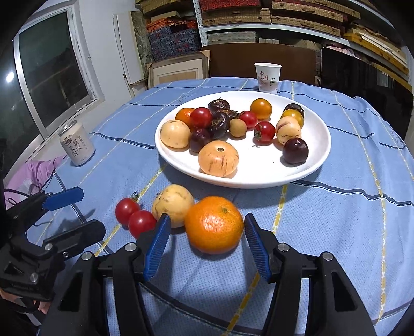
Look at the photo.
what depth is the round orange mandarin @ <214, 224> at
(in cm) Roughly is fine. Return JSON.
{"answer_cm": 11}
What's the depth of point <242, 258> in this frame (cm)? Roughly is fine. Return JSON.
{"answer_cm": 12}
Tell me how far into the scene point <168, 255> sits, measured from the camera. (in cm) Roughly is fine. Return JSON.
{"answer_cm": 13}
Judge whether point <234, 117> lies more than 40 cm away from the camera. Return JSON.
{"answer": false}
